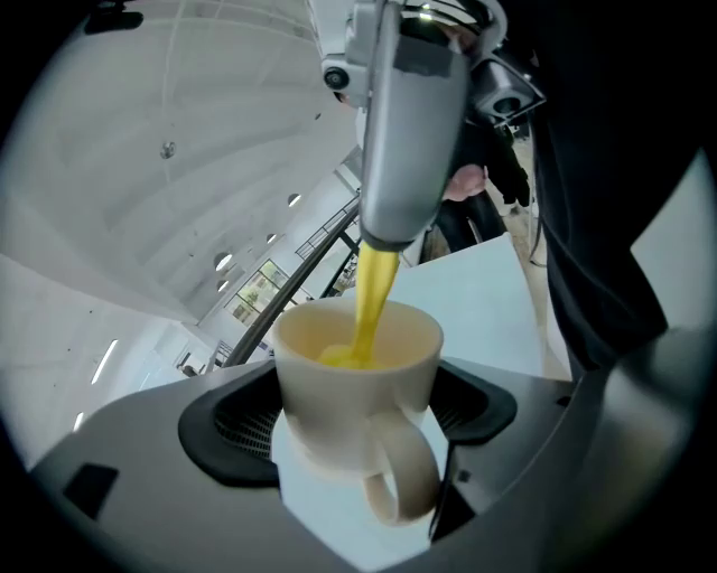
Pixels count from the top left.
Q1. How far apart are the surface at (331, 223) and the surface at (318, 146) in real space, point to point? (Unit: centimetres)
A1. Estimated: 261.6 cm.

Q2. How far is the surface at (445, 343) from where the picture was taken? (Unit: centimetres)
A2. Maybe 34.9 cm.

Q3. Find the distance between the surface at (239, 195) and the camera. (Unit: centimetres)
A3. It's about 375.2 cm away.

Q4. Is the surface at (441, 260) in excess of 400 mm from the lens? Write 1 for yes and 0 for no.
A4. 1

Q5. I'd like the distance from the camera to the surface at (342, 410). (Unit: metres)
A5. Roughly 0.075 m.

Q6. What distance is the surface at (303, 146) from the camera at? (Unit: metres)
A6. It's 4.219 m away.

